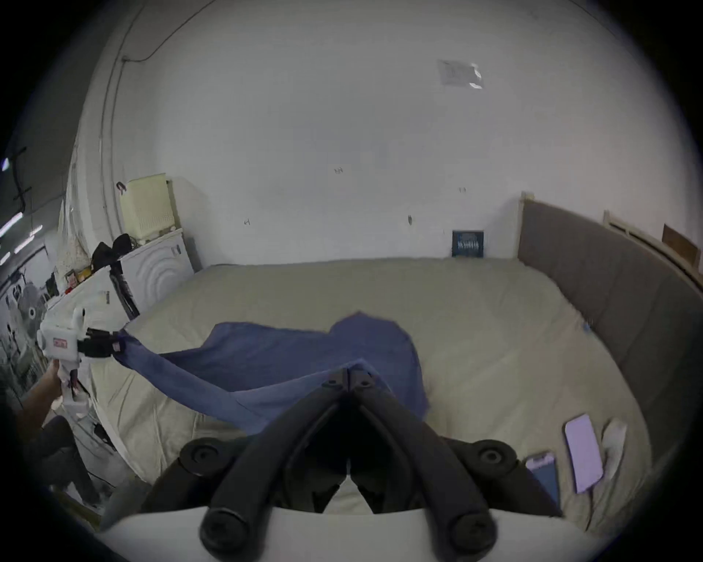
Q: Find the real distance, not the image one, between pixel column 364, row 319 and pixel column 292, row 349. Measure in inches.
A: 8.2
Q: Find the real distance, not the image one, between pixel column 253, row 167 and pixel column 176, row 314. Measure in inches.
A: 35.4
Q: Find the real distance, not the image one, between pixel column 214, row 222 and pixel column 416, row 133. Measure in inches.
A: 54.9
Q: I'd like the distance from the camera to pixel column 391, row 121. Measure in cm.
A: 78.9
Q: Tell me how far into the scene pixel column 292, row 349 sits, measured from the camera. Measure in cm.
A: 49.7
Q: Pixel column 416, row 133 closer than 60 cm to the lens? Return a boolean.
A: false
